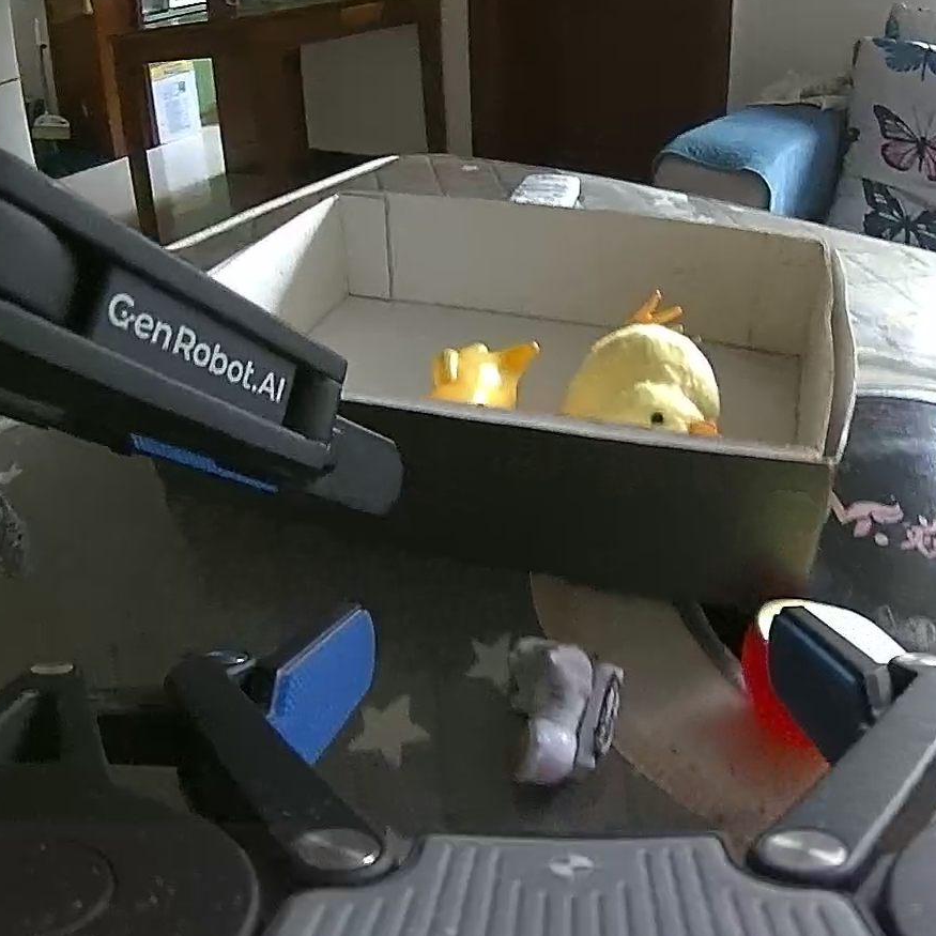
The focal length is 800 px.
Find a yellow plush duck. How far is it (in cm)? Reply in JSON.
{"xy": [484, 377], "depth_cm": 32.7}
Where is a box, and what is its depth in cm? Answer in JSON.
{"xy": [388, 280], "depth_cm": 44.9}
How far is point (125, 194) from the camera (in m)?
3.072
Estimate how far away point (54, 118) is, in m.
3.527
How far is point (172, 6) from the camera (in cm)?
360.2
